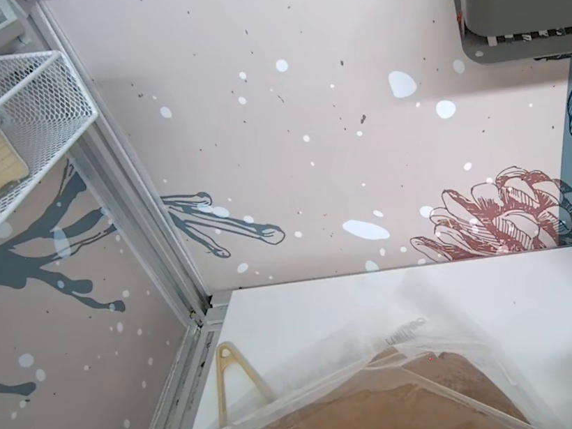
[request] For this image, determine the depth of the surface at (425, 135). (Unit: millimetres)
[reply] Roughly 580 mm from the viewpoint.
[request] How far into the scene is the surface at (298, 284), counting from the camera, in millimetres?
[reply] Somewhere near 702 mm.
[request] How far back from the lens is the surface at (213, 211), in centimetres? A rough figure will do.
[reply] Close to 70 cm.
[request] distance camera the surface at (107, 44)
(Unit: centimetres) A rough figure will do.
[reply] Approximately 58 cm.
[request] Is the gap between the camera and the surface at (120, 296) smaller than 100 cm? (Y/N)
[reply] Y.
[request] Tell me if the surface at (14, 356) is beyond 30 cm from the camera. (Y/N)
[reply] Y.
